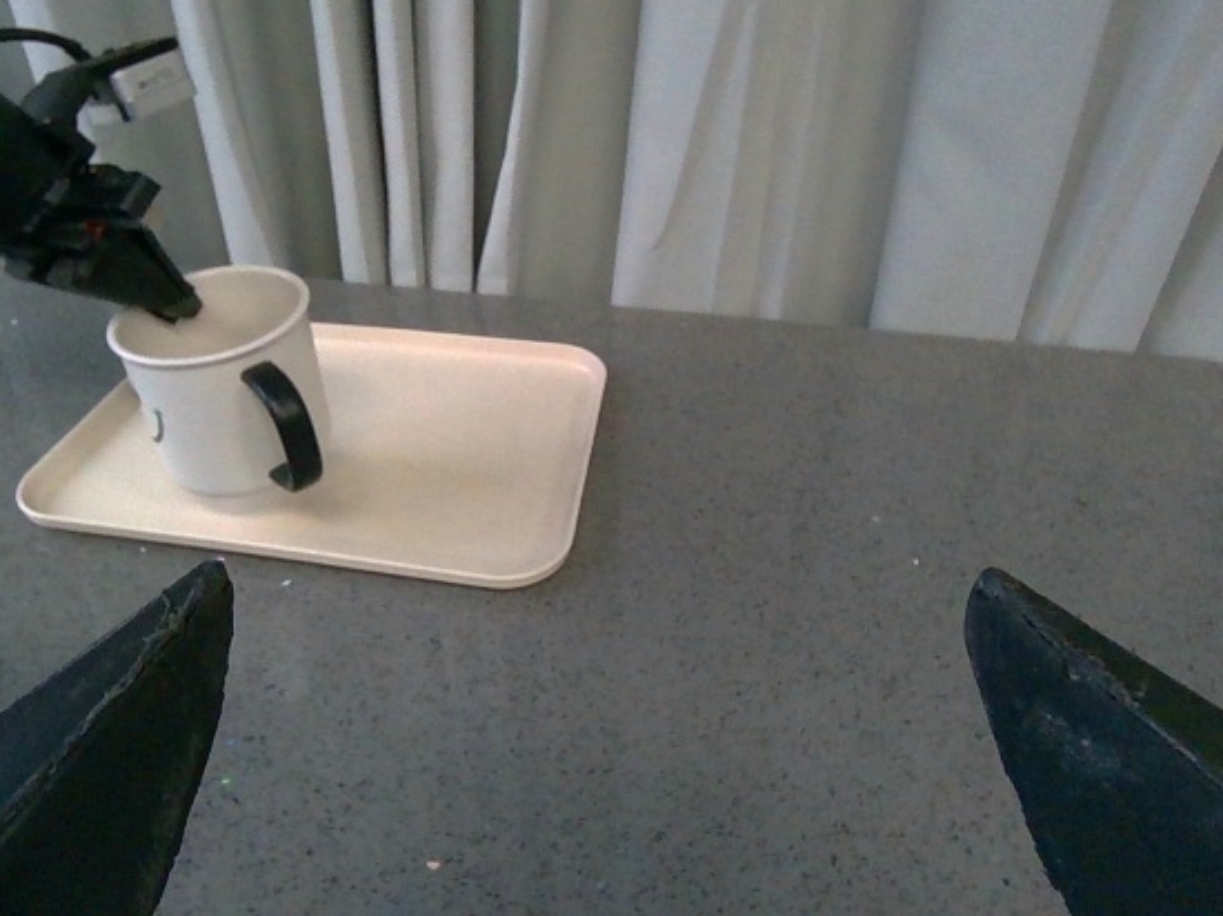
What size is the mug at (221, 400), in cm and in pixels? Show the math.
Physical span ≈ 11.8 cm
Edge pixels: (200, 272), (237, 494)
Span in pixels = √((237 − 200)² + (494 − 272)²) = 225 px
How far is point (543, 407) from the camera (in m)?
0.558
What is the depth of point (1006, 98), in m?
0.526
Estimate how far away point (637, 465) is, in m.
0.506
